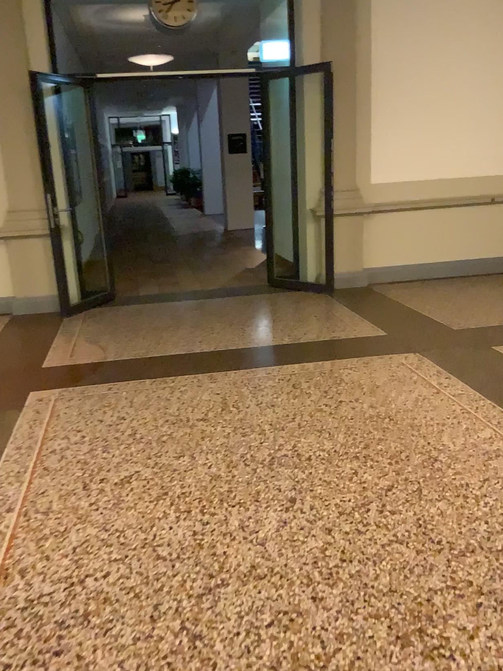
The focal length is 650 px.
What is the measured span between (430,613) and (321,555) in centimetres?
45

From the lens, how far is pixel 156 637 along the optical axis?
2.02m

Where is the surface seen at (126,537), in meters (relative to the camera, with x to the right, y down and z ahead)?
(-0.50, 0.80, 2.56)

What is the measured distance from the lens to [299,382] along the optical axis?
4201mm

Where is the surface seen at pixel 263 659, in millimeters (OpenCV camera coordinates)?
(34, 955, 1920)

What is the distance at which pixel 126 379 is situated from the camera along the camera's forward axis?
438 centimetres

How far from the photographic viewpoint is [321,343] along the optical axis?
4950mm

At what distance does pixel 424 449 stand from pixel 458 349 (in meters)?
1.65

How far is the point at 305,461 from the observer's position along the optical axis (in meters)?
3.13

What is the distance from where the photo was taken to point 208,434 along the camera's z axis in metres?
3.50

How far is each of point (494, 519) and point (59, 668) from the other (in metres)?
1.69

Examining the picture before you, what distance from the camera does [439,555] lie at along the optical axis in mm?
2374

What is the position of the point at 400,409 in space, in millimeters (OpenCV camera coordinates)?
(838, 420, 3680)

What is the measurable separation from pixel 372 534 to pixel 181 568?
743mm

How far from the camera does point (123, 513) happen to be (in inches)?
108

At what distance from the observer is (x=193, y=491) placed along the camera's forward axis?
9.49 feet
